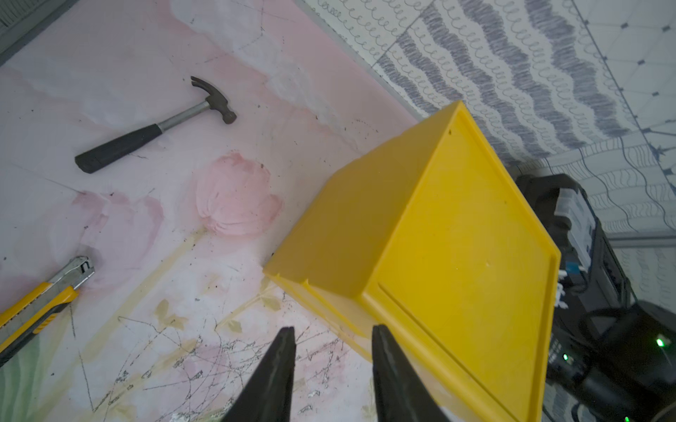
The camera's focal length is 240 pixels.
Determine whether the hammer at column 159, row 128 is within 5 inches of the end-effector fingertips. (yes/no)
No
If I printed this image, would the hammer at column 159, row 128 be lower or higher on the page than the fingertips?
Higher
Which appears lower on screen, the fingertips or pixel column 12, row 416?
Pixel column 12, row 416
